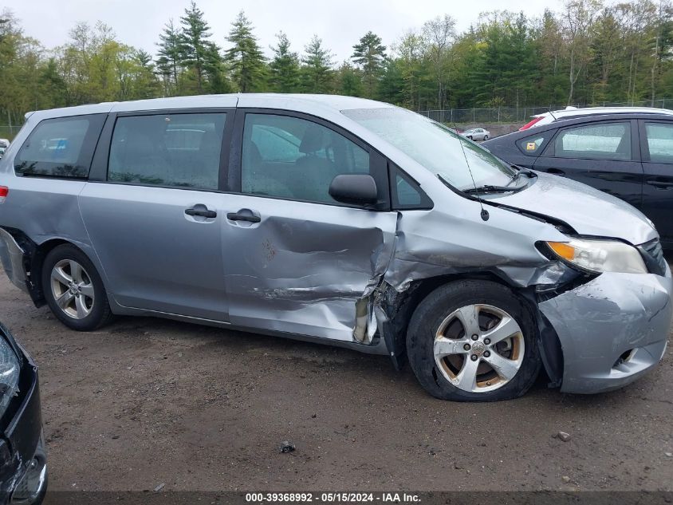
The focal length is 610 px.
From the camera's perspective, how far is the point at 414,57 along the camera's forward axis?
225 ft

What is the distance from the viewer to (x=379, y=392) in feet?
12.1

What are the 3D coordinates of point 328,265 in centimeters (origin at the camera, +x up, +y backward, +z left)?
(-8, -372, 5)

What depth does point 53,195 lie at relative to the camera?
4701mm

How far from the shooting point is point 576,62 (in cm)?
5955

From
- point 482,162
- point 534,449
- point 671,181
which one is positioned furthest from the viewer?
point 671,181

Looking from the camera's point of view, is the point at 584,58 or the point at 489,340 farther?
the point at 584,58

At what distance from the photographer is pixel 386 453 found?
3.04m

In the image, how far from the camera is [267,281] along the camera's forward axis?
391 centimetres

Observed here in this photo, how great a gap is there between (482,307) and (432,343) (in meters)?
0.34

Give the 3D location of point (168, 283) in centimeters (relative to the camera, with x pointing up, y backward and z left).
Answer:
(-22, -432, 118)

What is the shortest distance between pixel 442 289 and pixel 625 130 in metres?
3.92

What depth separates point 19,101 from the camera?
5793 centimetres

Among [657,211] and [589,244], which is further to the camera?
[657,211]

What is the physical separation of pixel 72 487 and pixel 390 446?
1.54 meters

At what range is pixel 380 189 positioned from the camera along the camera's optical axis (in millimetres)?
3574

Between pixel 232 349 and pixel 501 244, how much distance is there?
2150mm

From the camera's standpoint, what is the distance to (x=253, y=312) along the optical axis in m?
4.05

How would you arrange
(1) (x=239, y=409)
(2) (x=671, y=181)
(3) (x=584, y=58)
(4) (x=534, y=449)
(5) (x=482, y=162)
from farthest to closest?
(3) (x=584, y=58)
(2) (x=671, y=181)
(5) (x=482, y=162)
(1) (x=239, y=409)
(4) (x=534, y=449)

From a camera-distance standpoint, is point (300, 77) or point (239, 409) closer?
point (239, 409)

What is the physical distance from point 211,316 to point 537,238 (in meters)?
2.24

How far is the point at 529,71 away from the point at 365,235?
208 feet

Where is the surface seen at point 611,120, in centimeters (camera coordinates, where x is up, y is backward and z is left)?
(136, -630, -284)
